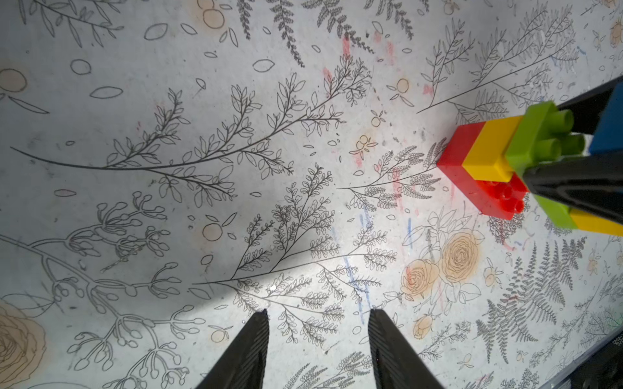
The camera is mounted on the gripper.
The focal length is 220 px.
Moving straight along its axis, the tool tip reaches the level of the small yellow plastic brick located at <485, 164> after 5 cm.
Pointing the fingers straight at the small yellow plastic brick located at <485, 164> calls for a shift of 9 cm right and 5 cm up.
